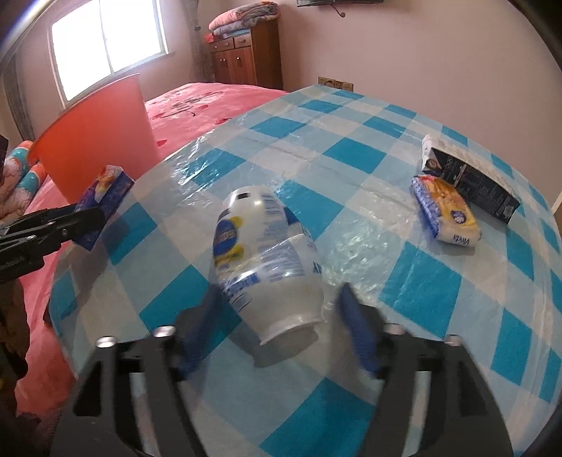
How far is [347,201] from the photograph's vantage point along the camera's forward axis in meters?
0.171

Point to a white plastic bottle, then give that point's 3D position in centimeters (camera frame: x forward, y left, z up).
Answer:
(267, 260), at (10.2, 0.7, -1.3)

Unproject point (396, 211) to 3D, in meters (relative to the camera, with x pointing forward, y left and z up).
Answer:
(0.163, -0.095, 0.017)

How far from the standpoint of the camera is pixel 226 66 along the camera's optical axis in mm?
1754

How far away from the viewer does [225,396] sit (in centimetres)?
9.0

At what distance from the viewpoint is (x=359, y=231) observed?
153 mm

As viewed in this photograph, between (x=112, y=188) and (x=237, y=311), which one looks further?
(x=112, y=188)

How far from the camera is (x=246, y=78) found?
5.480ft

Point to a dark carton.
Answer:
[471,179]

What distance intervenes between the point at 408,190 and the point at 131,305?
25.3 cm

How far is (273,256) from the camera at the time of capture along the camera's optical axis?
0.102m

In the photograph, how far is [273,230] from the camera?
0.358ft

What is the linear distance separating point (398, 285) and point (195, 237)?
0.491ft

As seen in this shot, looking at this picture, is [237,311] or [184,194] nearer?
[237,311]

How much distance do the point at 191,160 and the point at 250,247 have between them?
6.86 inches

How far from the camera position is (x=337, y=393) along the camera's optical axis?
0.292 ft

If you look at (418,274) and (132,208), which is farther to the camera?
(132,208)

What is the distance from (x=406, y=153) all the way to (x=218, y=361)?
277 millimetres

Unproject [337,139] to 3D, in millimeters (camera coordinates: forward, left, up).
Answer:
(237, -65, 112)

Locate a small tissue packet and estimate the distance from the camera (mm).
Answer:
(446, 211), 140 mm
